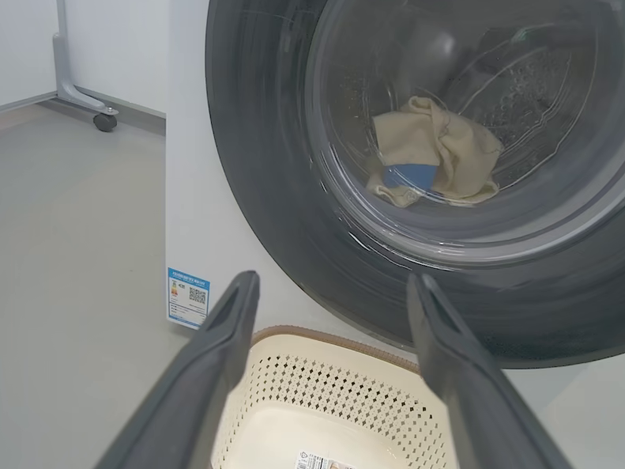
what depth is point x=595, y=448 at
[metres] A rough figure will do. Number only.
0.63
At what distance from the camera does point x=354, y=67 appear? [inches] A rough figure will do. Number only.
16
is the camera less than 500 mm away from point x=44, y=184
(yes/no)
no
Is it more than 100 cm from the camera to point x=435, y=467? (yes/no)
no
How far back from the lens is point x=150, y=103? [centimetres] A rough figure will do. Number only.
120
